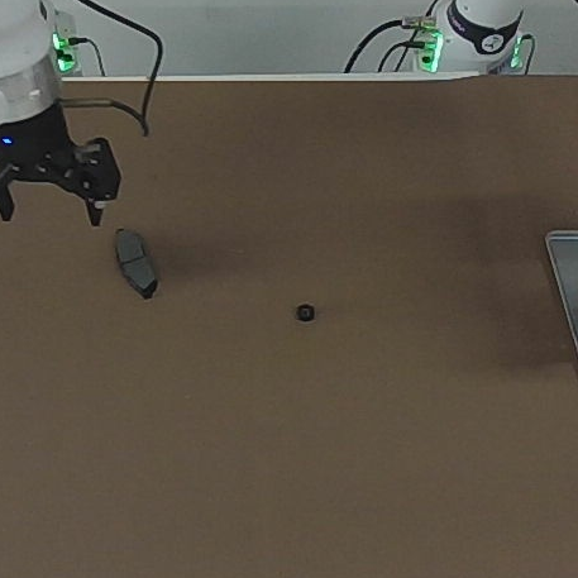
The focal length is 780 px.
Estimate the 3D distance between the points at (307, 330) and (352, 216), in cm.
19.3
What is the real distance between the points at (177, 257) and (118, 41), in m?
1.086
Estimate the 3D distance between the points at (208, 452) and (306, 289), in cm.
25.1
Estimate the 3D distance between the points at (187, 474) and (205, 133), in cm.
52.1
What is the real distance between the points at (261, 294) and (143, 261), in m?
0.162
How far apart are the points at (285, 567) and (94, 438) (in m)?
0.258
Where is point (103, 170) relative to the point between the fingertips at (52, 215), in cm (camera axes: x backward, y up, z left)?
7.7, 4.1, -6.7
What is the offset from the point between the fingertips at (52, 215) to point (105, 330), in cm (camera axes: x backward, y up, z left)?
-18.0, -14.2, -2.0
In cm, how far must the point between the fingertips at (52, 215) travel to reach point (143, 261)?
24.7
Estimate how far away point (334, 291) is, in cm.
101.6
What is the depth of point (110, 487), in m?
0.863
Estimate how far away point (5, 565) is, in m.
0.813
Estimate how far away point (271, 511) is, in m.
0.849
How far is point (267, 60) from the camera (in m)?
2.048
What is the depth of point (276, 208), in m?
1.099
